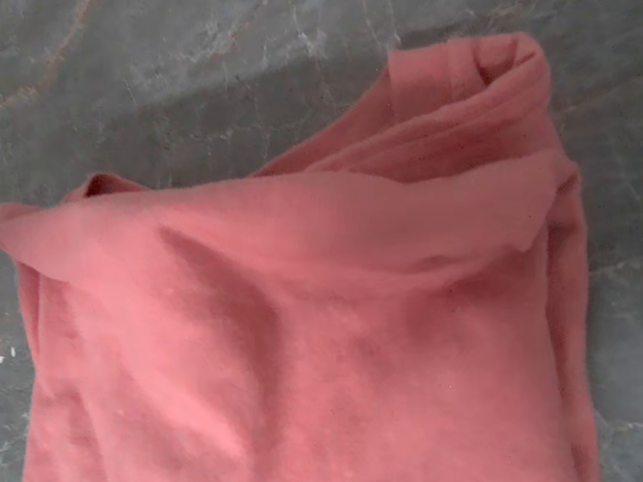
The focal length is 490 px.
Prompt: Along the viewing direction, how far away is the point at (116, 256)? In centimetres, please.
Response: 16.8 centimetres

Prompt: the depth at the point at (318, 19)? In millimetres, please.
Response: 206 millimetres

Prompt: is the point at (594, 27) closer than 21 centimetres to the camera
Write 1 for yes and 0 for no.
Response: 1

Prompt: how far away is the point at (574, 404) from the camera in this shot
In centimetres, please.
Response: 14.7 centimetres

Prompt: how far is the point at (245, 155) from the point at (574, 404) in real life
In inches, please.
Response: 5.9 inches

